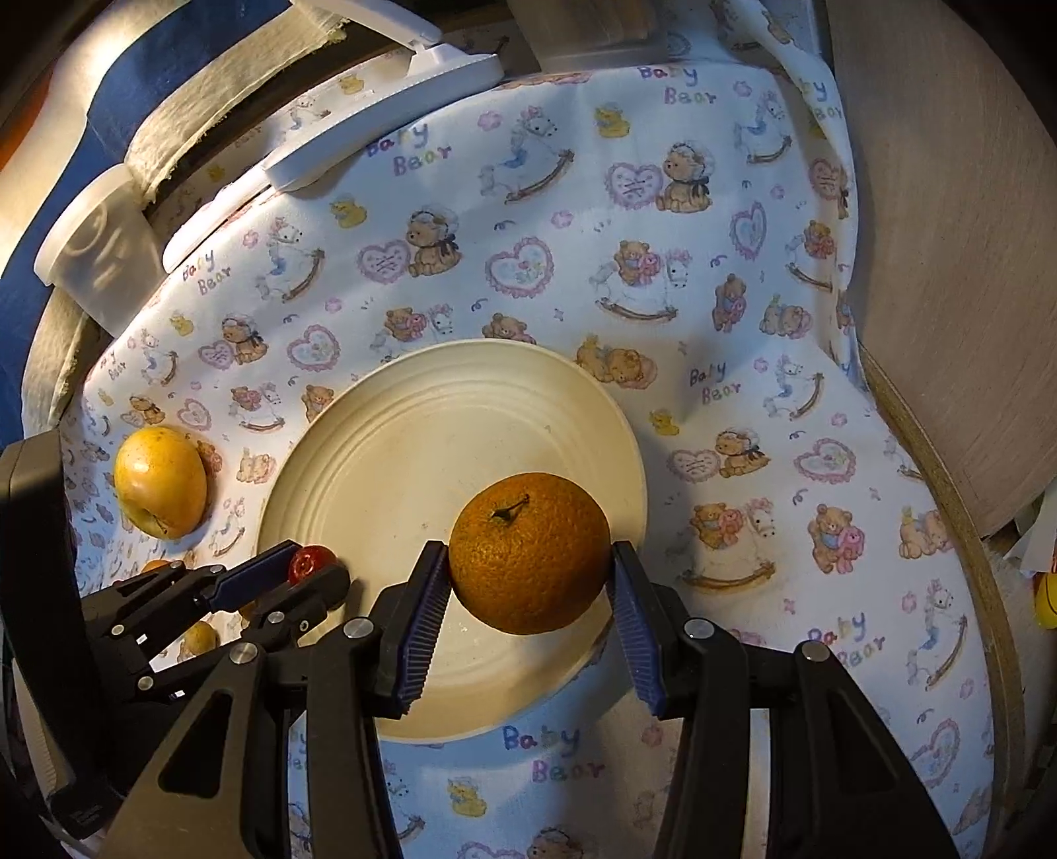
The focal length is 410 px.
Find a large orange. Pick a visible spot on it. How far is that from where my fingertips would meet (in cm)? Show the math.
Where the fingertips would meet: pixel (532, 557), depth ≈ 12.9 cm
Large orange: pixel (529, 552), depth ≈ 10.2 cm
Forward = object depth - fingertip depth = 10.2 - 12.9 = -2.7 cm
Right of the fingertips ≈ -0.1 cm
Down from the fingertips ≈ -0.9 cm
Total distance = sqrt(forward^2 + right^2 + down^2) = sqrt((-2.7)^2 + (-0.1)^2 + (-0.9)^2) = 2.8 cm
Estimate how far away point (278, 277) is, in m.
0.173
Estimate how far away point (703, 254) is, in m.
0.176
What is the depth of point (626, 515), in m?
0.143
